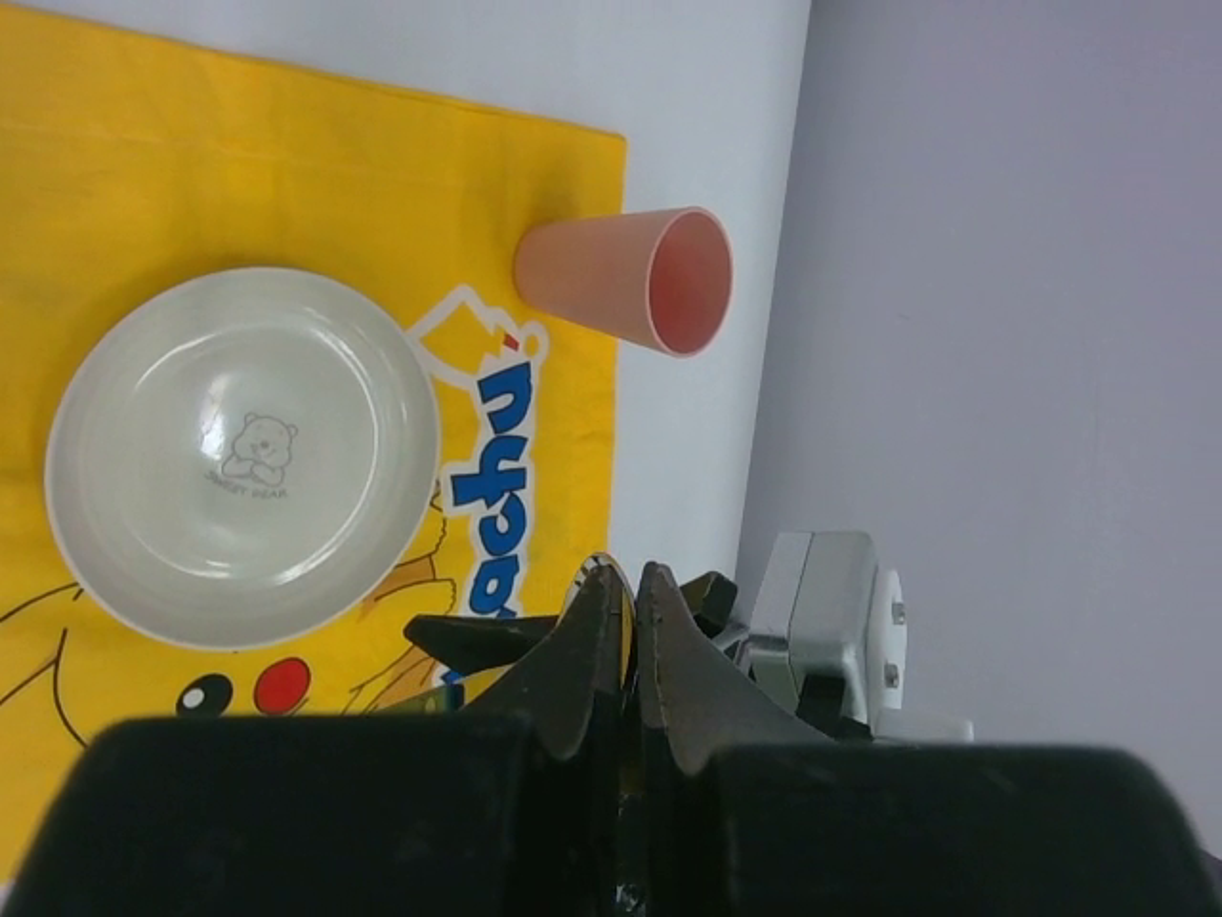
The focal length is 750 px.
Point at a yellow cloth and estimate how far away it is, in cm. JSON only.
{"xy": [163, 163], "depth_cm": 33.3}
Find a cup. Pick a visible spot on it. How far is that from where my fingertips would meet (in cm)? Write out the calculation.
Where the fingertips would meet: pixel (625, 556), depth ≈ 14.9 cm
Cup: pixel (642, 277), depth ≈ 41.2 cm
Forward = object depth - fingertip depth = 41.2 - 14.9 = 26.3 cm
Right of the fingertips ≈ 1.1 cm
Down from the fingertips ≈ -12.0 cm
Distance = √(forward² + right² + down²) = √(26.3² + 1.1² + (-12.0)²) = 28.9 cm
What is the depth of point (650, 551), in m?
0.70
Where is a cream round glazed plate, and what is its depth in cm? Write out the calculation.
Pixel: (243, 447)
Edge pixels: (99, 602), (387, 314)
Size in pixels = √((387 - 99)² + (602 - 314)²) = 407 px
Real size ≈ 19.6 cm
Depth = focal length · real size / size in pixels = 750 · 19.6 / 407 = 36.1 cm
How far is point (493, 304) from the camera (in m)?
0.49
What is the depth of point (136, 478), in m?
0.35
